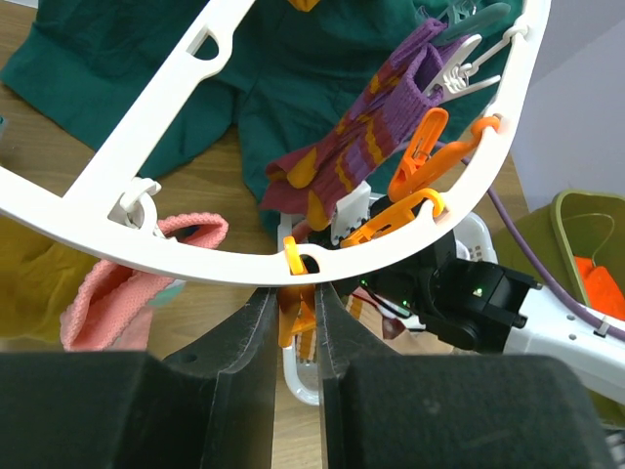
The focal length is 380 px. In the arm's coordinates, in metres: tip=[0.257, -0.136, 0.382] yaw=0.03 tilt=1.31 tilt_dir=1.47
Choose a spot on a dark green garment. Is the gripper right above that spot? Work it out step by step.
Dark green garment: pixel (298, 67)
Spot straight below the gripper: (298, 287)
Error right in the picture ≈ 0.065 m
Error up in the picture ≈ 0.315 m
Picture right, in the arm's axes = (cos(yaw), sin(yaw)) = (cos(0.03), sin(0.03)) = (1.000, 0.030)
Picture up, in the arm's axes = (-sin(yaw), cos(yaw)) = (-0.030, 1.000)
Move = error right × picture right + error up × picture up = 0.065 × (1.000, 0.030) + 0.315 × (-0.030, 1.000) = (0.056, 0.317) m
Goal = tip + move = (0.257, -0.136) + (0.056, 0.317) = (0.313, 0.181) m
Distance to move = √(0.056² + 0.317²) = 0.322 m
Lined up (within 0.02 m)? 0.322 ≥ 0.02, so no
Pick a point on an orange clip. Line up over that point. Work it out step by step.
Orange clip: pixel (397, 215)
Spot straight below the gripper: (298, 287)
Error right in the picture ≈ 0.051 m
Error up in the picture ≈ 0.042 m
Picture right, in the arm's axes = (cos(yaw), sin(yaw)) = (cos(0.03), sin(0.03)) = (1.000, 0.030)
Picture up, in the arm's axes = (-sin(yaw), cos(yaw)) = (-0.030, 1.000)
Move = error right × picture right + error up × picture up = 0.051 × (1.000, 0.030) + 0.042 × (-0.030, 1.000) = (0.050, 0.044) m
Goal = tip + move = (0.257, -0.136) + (0.050, 0.044) = (0.307, -0.092) m
Distance to move = √(0.050² + 0.044²) = 0.067 m
Lined up before the move (within 0.02 m)? 0.067 ≥ 0.02, so no
